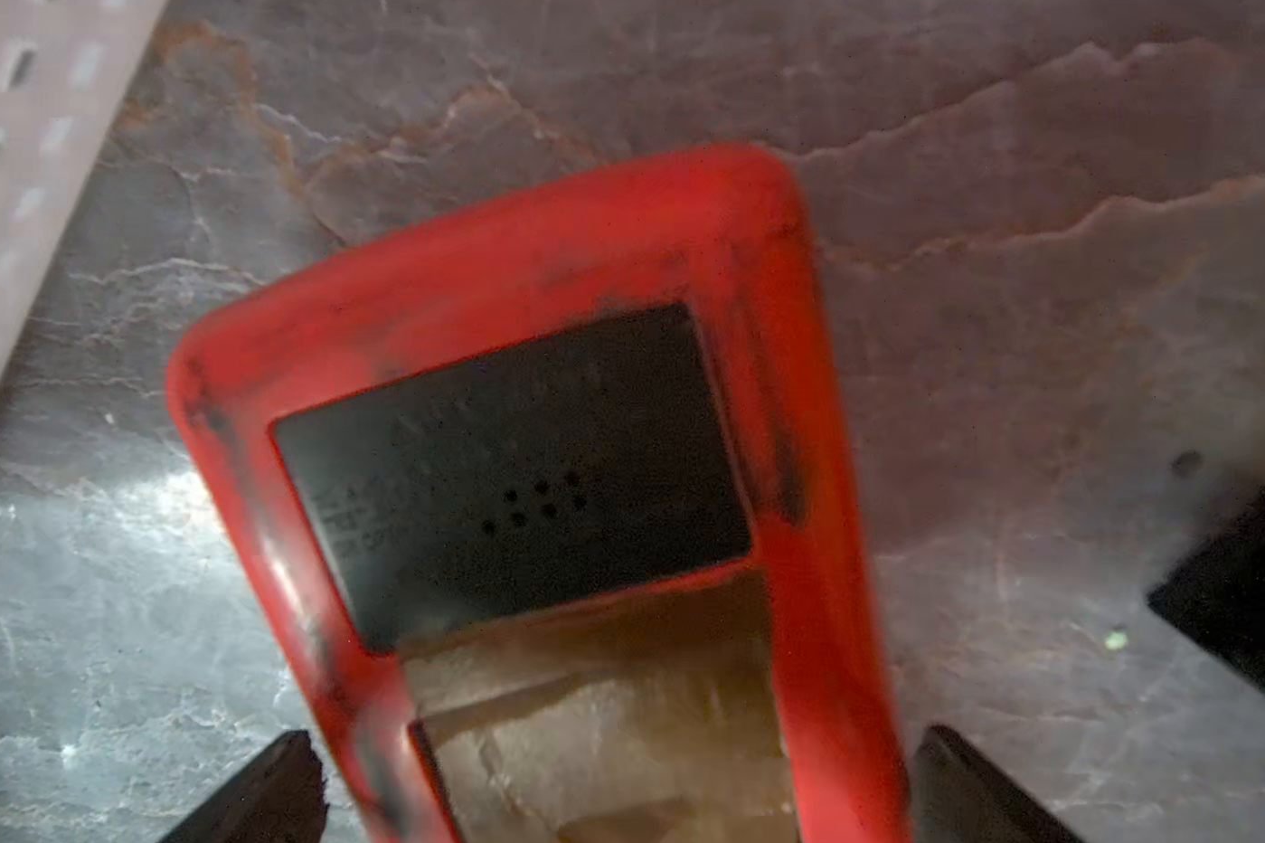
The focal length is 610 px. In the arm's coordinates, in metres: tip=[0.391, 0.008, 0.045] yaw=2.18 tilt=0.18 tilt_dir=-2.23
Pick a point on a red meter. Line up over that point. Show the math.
Red meter: pixel (511, 426)
Spot straight below the gripper: (610, 768)
Error right in the picture ≈ -0.013 m
Error up in the picture ≈ 0.053 m
Picture right, in the arm's axes = (cos(yaw), sin(yaw)) = (cos(2.18), sin(2.18)) = (-0.572, 0.820)
Picture up, in the arm's axes = (-sin(yaw), cos(yaw)) = (-0.820, -0.572)
Move = error right * picture right + error up * picture up = -0.013 * (-0.572, 0.820) + 0.053 * (-0.820, -0.572) = (-0.036, -0.041) m
Goal = tip + move = (0.391, 0.008) + (-0.036, -0.041) = (0.355, -0.033) m
Distance to move = sqrt((-0.036)^2 + (-0.041)^2) = 0.055 m
Lined up before the move (within 0.02 m)? 0.055 >= 0.02, so no
